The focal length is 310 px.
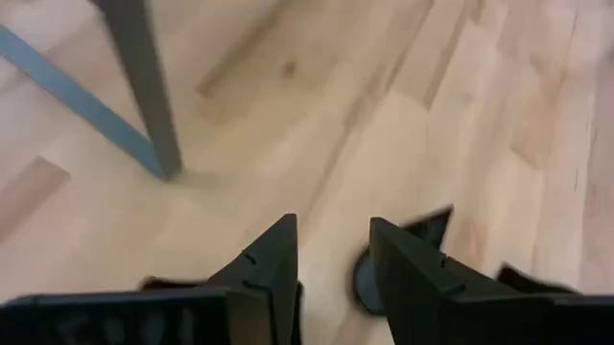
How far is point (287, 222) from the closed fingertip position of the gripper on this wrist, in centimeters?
2.1

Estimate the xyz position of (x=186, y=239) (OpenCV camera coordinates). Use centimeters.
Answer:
(-8.2, 4.3, 20.7)

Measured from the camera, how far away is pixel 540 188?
1.014 feet

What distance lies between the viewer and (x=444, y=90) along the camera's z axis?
0.32 m

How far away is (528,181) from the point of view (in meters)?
0.31

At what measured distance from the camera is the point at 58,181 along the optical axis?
19.8cm

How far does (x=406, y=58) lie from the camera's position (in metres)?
0.32

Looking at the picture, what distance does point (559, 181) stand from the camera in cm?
31.9

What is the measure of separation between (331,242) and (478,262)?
13.1 cm

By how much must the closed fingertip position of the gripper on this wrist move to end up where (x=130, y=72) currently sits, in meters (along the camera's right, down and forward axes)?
(-0.079, -0.059, 0.009)

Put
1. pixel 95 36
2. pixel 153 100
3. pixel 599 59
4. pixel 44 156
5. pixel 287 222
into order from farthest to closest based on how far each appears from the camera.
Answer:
pixel 599 59 → pixel 95 36 → pixel 44 156 → pixel 153 100 → pixel 287 222

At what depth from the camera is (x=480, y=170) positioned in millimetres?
295

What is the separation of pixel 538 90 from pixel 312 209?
1.054 feet

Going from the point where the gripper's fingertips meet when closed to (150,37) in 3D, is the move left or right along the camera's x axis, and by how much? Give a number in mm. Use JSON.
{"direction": "left", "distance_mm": 70}

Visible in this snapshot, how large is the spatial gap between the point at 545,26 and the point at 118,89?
1.690 feet

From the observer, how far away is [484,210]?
0.28 m

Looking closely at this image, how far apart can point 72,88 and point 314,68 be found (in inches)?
7.44

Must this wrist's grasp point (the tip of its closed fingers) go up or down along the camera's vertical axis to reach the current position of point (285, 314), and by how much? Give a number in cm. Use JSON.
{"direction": "down", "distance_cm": 1.9}

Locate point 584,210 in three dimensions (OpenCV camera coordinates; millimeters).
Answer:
(282, 36, 315)

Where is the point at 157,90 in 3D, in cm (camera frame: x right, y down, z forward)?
(-6.9, -3.8, 14.0)

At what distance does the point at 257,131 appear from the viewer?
0.25 metres

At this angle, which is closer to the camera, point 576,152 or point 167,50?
point 167,50

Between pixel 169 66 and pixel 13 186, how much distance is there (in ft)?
0.43

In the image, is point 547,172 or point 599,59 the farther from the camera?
point 599,59

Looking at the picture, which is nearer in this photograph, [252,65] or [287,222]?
[287,222]

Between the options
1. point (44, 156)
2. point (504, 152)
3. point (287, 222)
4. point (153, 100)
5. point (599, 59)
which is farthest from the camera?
point (599, 59)

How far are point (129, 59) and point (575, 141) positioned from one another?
17.15 inches
